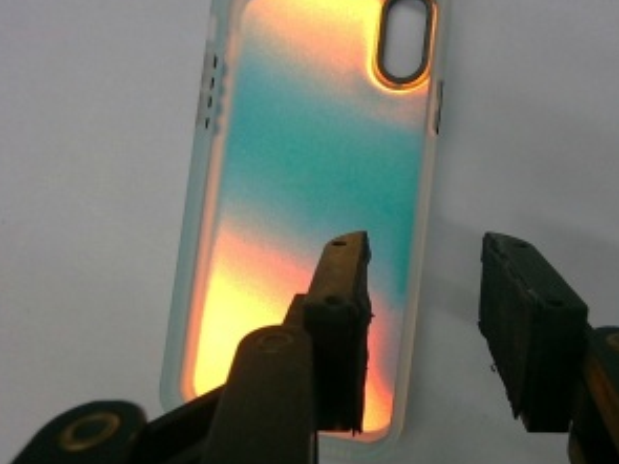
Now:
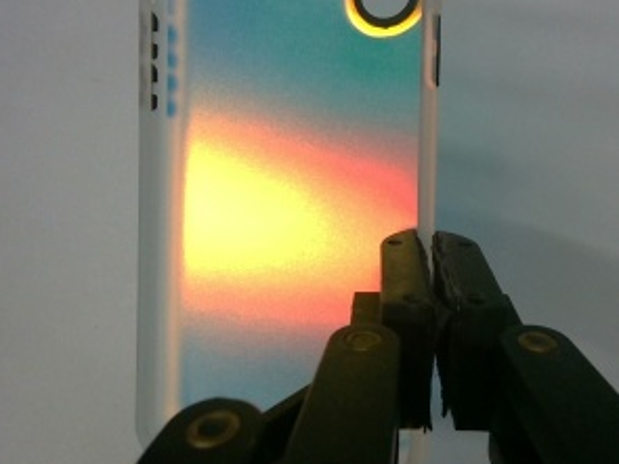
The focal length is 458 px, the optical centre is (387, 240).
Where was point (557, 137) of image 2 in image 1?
[556, 51]
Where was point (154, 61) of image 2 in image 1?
moved
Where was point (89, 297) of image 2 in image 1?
out of view
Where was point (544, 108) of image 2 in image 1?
[547, 14]
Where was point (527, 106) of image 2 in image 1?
[528, 9]
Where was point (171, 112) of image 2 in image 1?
moved
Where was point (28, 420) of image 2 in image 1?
out of view
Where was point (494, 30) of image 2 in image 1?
out of view
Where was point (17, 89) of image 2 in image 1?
out of view
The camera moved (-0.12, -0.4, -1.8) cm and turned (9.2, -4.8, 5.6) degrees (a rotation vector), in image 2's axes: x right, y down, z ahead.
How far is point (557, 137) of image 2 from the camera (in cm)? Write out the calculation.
Match in image 1: (556, 51)
Lens distortion: small
Corrected for the turn = (556, 51) rotated by (-9.2, 4.8, -5.6) degrees = (575, 111)
Parallax in y = 111 - 137 = -26 px
Pixels from centre = 111 - 240 = -129 px
Depth = (focal length * move down - pixels from centre * move ahead) / parallax = (458 * (-0.4) - (-129) * (-1.8)) / (-26) = (-183.2 - 232.2) / (-26) = -415.4 / (-26) = 16.0 cm
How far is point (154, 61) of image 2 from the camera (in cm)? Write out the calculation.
Match in image 1: it moved, so can't triangulate
Depth by eye ≈ 9.6 cm
